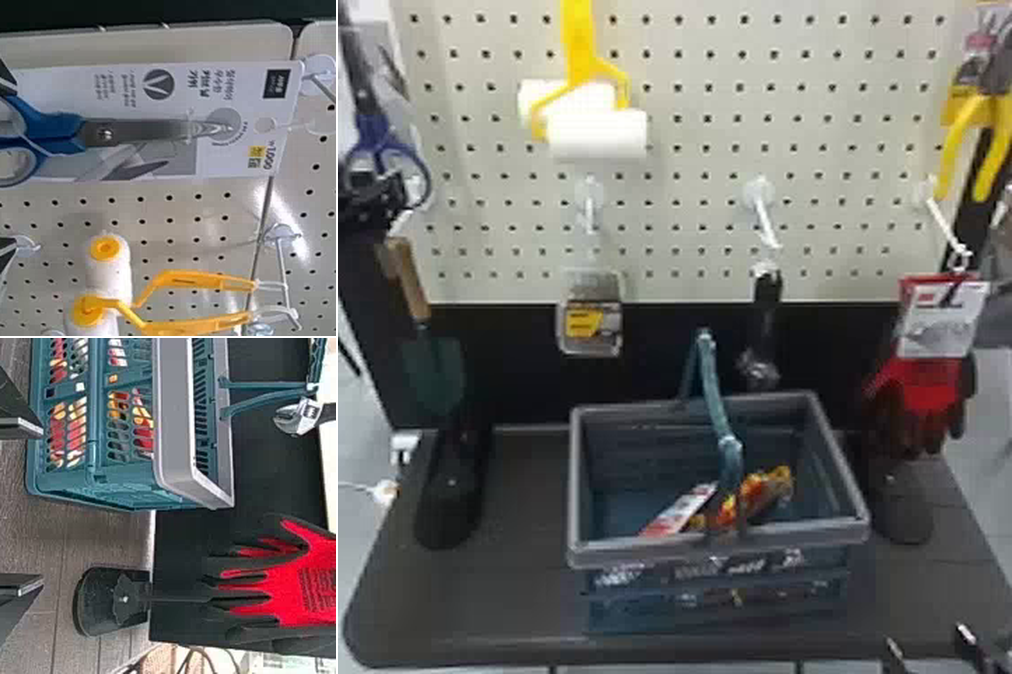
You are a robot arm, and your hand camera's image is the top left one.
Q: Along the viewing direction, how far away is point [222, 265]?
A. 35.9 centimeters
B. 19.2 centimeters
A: A
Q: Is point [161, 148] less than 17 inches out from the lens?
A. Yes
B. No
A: A
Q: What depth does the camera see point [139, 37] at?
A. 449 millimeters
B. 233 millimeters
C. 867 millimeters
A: B
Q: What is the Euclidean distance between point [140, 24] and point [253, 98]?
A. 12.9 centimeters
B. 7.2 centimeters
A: A
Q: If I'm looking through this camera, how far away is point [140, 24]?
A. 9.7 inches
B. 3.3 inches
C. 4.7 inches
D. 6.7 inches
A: A
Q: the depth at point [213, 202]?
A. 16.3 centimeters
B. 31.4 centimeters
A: B
